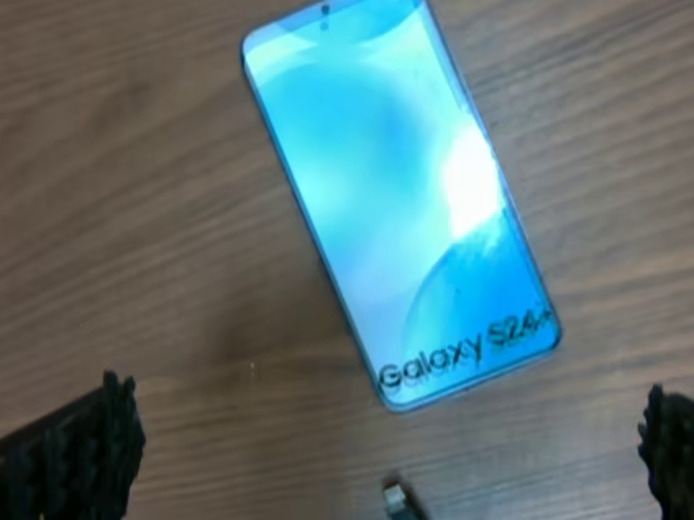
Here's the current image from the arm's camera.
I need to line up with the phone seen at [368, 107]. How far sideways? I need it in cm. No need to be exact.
1 cm left
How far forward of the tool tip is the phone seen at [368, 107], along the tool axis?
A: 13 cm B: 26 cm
A
